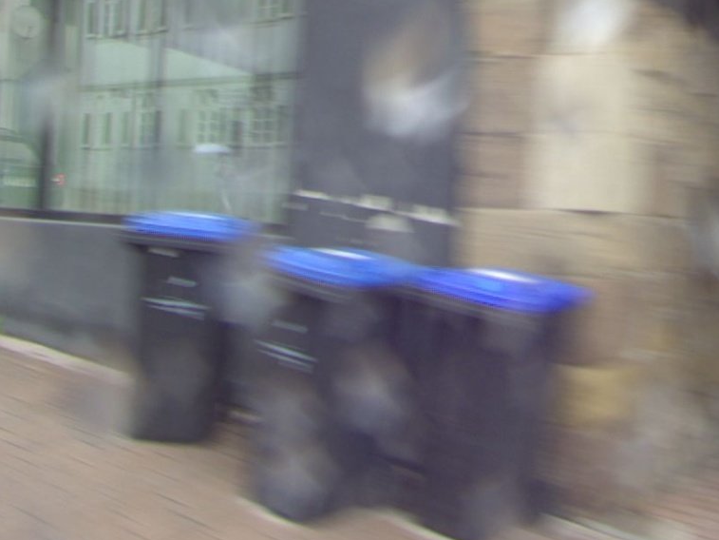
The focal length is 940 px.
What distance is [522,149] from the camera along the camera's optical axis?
4.38m

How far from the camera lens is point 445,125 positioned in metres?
4.51

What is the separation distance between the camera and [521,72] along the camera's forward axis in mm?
4354

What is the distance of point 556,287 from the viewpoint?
406 centimetres

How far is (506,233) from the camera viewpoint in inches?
174

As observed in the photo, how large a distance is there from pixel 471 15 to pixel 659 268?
5.10 ft

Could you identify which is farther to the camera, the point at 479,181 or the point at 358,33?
the point at 358,33

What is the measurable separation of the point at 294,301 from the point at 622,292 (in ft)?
4.97

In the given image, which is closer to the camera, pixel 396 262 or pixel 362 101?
pixel 396 262

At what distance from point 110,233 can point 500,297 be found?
9.89 ft

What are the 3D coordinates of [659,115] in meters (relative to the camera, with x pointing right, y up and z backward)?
(1.53, 0.75, -4.59)

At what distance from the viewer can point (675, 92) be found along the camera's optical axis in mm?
4795

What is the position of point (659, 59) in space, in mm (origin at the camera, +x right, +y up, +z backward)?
(1515, 1019, -4518)

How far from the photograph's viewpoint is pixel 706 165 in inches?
207

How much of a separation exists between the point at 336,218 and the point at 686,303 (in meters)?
1.94

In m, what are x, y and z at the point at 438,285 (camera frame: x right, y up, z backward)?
(0.33, -0.06, -3.88)

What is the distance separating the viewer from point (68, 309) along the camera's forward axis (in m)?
6.30

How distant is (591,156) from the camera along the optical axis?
416 cm

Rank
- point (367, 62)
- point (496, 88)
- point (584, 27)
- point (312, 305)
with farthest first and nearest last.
point (367, 62)
point (496, 88)
point (584, 27)
point (312, 305)

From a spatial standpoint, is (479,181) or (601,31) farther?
(479,181)

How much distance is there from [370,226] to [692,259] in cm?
182

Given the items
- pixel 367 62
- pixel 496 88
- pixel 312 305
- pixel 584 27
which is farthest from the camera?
pixel 367 62

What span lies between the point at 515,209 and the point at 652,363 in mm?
1063
